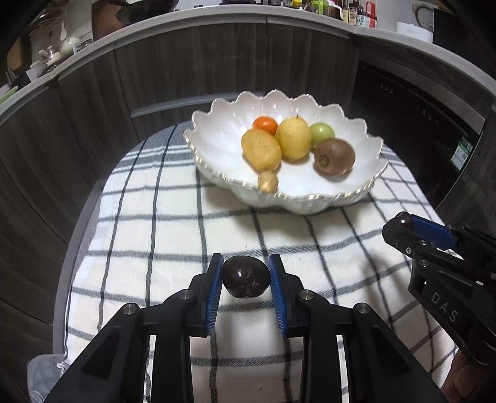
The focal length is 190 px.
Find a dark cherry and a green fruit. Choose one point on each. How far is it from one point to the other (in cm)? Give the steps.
Dark cherry: at (245, 281), depth ≈ 9.8 cm
Green fruit: at (322, 132), depth ≈ 26.0 cm
Gap across the image ≈ 19.7 cm
Depth gap = 26.0 - 9.8 = 16.2 cm
Total distance = √(gap across the image² + depth gap²) = √(19.7² + 16.2²) = 25.5 cm
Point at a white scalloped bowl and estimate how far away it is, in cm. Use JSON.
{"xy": [217, 146], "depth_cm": 27.6}
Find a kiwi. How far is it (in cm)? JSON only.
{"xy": [335, 156], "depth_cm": 22.3}
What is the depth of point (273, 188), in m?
0.223
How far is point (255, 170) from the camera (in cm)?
26.3
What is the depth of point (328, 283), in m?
0.167
